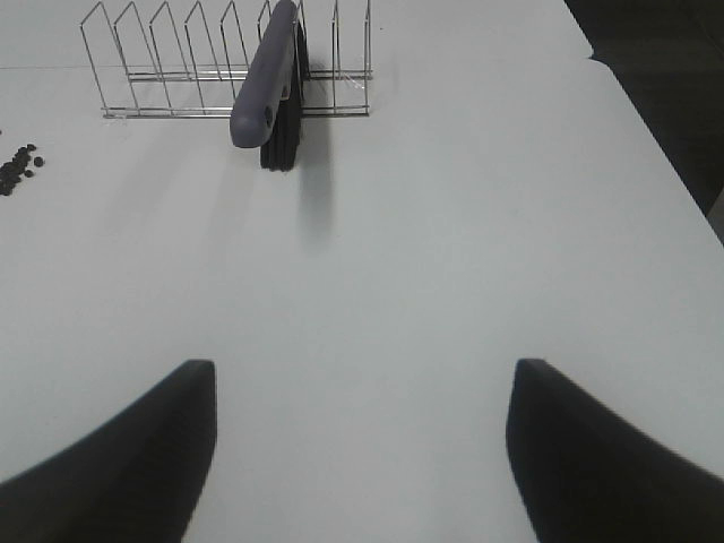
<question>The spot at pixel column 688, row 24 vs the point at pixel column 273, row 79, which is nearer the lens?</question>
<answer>The point at pixel column 273, row 79</answer>
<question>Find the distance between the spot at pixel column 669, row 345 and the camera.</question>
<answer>42.2 centimetres</answer>
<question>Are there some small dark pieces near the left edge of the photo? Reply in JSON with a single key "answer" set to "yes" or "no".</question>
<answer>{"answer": "yes"}</answer>
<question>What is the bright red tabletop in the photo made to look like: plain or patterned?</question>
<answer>The tabletop isn't red; it is a plain pale grey or white.</answer>
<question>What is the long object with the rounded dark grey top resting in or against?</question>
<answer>It is resting in or against a metal wire rack.</answer>
